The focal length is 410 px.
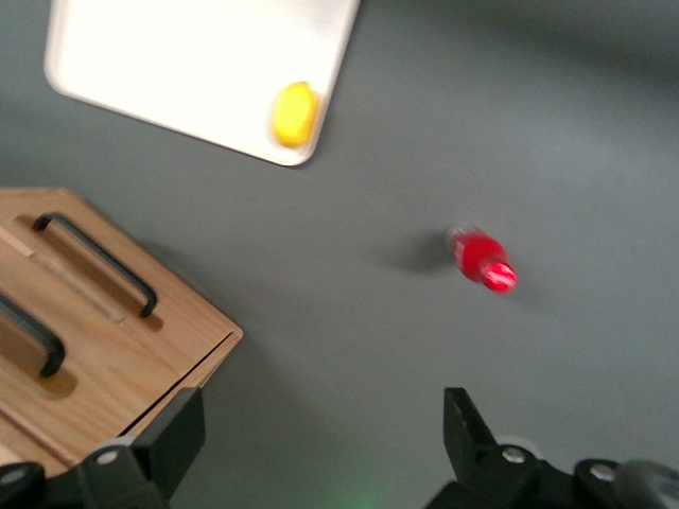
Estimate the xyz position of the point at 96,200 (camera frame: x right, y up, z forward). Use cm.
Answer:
(-36.7, 8.0, 59.9)

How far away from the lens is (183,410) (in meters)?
0.125

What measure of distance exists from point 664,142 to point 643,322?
0.241 metres

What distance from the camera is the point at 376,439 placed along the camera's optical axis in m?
0.638

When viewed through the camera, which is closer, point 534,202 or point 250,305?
point 534,202

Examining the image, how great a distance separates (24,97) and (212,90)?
0.911 ft

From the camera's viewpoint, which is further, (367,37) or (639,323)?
(639,323)

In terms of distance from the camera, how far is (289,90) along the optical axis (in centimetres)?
50.2

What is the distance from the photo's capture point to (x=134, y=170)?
0.583 meters

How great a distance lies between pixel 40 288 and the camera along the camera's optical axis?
0.414 metres

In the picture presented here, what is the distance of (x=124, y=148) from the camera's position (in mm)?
578

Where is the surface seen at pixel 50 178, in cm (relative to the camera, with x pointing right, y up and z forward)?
(-43.4, 11.3, 59.8)

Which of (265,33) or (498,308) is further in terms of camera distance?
(498,308)

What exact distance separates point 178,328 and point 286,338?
164 mm

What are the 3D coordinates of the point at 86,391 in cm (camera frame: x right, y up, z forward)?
(-22.6, -12.0, 35.5)

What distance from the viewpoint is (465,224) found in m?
0.556

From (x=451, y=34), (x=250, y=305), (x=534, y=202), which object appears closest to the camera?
(x=451, y=34)

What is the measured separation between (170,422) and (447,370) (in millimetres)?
539

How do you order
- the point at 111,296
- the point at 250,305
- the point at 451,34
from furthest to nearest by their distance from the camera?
the point at 250,305 → the point at 451,34 → the point at 111,296

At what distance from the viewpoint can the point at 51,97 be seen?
571mm

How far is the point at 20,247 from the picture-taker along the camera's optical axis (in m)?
0.440

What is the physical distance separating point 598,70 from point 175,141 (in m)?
0.559

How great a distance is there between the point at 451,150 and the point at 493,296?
211 millimetres
